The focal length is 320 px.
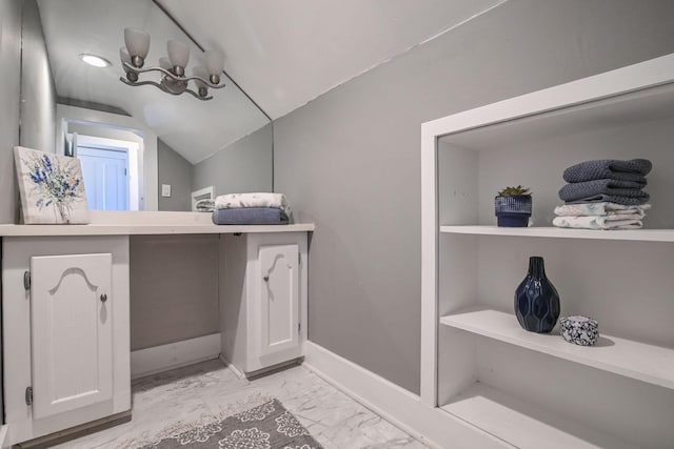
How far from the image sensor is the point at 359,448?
1.19 m

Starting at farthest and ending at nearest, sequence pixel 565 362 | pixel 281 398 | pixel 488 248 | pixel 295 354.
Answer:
pixel 295 354
pixel 281 398
pixel 488 248
pixel 565 362

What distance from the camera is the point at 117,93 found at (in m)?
1.65

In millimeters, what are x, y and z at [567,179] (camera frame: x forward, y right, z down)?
(905, 660, -130)

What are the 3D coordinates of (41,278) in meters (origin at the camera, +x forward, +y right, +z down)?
(1.12, -1.05, 0.19)

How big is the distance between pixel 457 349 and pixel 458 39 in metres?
1.18

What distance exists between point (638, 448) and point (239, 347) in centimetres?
165

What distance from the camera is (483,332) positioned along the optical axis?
1.02 metres

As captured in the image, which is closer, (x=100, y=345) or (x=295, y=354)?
(x=100, y=345)

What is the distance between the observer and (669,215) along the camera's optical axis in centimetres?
86

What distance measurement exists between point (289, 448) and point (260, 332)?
0.59m

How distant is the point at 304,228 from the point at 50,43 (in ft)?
4.90

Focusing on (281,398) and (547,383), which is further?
(281,398)

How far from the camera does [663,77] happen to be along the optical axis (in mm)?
705

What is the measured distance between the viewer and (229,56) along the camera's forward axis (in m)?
1.91

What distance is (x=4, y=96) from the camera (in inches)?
43.9

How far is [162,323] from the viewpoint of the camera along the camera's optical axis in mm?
1863

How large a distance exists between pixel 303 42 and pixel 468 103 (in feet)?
3.03

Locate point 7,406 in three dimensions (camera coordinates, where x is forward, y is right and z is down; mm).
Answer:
(1065, -1112, 615)

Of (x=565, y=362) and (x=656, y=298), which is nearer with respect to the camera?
(x=656, y=298)

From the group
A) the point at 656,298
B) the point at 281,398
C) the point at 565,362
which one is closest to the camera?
the point at 656,298

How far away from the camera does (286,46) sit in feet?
5.50

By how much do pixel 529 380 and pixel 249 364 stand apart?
1.27 m
